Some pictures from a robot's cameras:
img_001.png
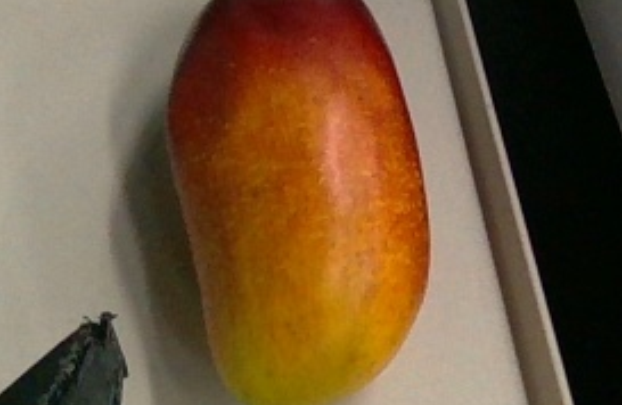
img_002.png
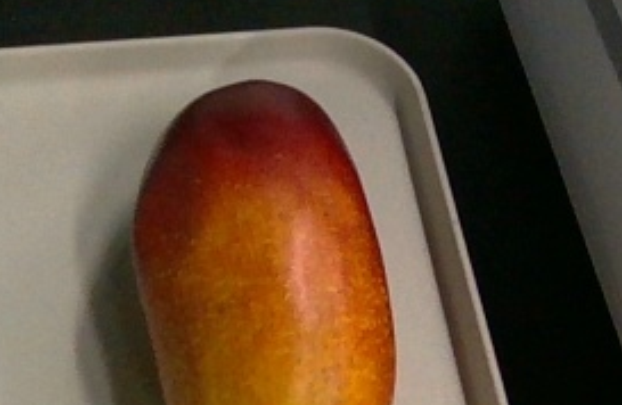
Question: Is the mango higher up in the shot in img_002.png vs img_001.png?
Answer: no

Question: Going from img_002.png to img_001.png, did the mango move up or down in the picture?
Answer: up

